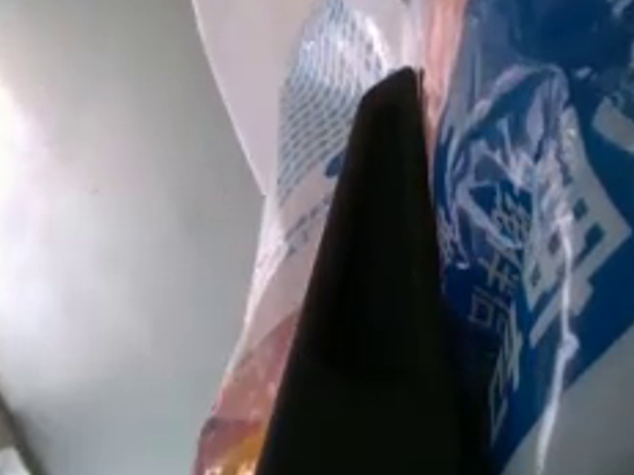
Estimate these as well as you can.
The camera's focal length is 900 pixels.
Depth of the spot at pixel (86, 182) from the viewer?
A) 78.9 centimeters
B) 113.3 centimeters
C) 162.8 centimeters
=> C) 162.8 centimeters
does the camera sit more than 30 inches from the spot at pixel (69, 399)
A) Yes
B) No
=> A) Yes
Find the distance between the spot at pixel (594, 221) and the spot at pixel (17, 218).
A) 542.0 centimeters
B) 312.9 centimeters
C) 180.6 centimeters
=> C) 180.6 centimeters
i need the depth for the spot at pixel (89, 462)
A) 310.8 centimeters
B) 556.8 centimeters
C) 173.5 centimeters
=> C) 173.5 centimeters
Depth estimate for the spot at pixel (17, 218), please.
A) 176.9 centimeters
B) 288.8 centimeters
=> A) 176.9 centimeters
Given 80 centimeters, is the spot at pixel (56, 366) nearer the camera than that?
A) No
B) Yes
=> A) No
